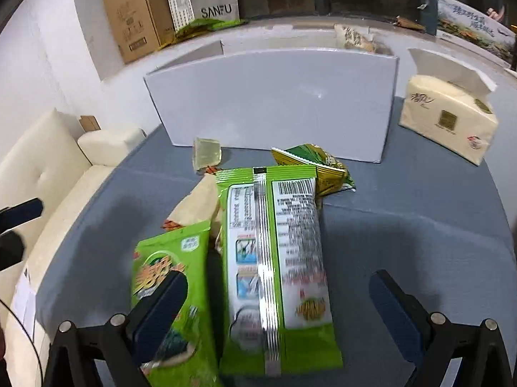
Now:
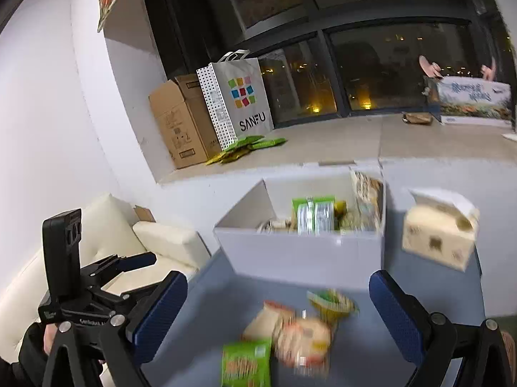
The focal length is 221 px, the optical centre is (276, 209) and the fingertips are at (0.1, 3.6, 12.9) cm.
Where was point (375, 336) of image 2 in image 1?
[375, 219]
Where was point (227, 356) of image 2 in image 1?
[141, 257]
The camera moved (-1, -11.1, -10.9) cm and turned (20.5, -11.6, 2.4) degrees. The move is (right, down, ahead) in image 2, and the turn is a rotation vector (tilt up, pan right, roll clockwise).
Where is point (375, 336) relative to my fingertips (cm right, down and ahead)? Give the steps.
In image 1: (375, 219)
Lens distortion: too large to triangulate
Depth by eye: about 24.5 cm
Right of the camera: about 13.8 cm
Down from the camera: about 17.6 cm
From the fingertips = (right, down, depth) - fingertips = (13.8, 17.6, 24.5) - (0.1, 3.6, 12.9) = (13.7, 14.0, 11.6) cm
Between the fingers? no
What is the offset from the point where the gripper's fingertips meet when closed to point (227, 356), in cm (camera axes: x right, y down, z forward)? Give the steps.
In image 1: (141, 257)
Lens distortion: too large to triangulate
Depth by eye: about 26.4 cm
Right of the camera: about -7.0 cm
Down from the camera: about 21.4 cm
From the fingertips = (right, down, depth) - fingertips = (-7.0, 21.4, 26.4) - (0.1, 3.6, 12.9) = (-7.1, 17.8, 13.5) cm
Between the fingers? no
